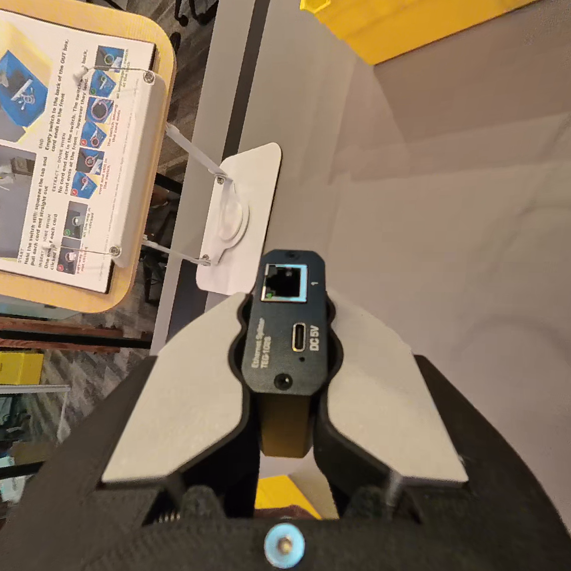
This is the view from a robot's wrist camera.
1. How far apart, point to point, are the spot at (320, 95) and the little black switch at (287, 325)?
435 millimeters
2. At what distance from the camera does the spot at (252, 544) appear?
45 millimeters
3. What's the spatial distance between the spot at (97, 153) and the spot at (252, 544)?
442 millimeters
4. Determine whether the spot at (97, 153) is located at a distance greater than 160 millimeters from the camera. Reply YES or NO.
YES
